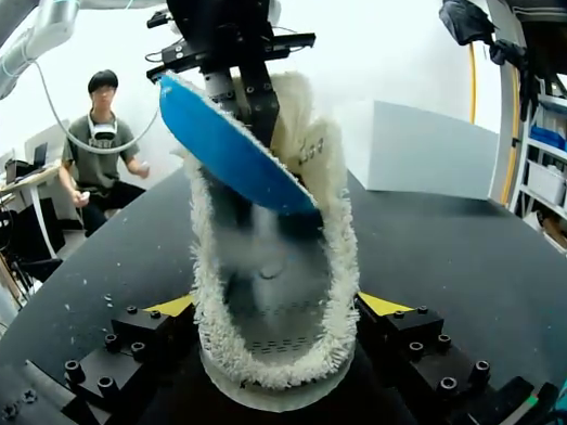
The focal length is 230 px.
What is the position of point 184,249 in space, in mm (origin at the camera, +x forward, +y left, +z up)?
(187, 87, -33)

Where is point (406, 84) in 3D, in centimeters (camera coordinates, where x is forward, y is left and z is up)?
(131.3, -90.0, 94.5)

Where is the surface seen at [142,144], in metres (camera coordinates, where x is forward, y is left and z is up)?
(1.460, 1.073, 0.524)

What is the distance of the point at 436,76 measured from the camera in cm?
125.5

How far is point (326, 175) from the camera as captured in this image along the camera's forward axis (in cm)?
11.5

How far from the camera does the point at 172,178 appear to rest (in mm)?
413

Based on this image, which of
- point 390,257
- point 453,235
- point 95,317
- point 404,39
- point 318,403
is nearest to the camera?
point 318,403

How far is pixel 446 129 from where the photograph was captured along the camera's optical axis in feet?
0.951

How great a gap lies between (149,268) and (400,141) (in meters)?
0.362

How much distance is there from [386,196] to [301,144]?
0.227 meters

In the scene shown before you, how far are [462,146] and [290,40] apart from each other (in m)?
0.343

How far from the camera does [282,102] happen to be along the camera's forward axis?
15.1 centimetres

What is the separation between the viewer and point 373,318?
0.270 ft

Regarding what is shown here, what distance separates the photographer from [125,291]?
0.434ft

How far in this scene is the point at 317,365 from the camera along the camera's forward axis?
70 millimetres

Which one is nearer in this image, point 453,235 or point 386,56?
point 453,235

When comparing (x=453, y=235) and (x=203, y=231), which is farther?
(x=453, y=235)

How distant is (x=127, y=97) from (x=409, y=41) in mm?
2128

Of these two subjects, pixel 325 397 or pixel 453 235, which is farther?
pixel 453 235

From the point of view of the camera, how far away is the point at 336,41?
122.2 centimetres

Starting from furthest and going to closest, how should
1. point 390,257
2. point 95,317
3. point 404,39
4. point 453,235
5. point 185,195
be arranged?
point 404,39 → point 185,195 → point 453,235 → point 390,257 → point 95,317

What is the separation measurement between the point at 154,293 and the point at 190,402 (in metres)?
0.086

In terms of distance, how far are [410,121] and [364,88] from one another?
1.337 meters
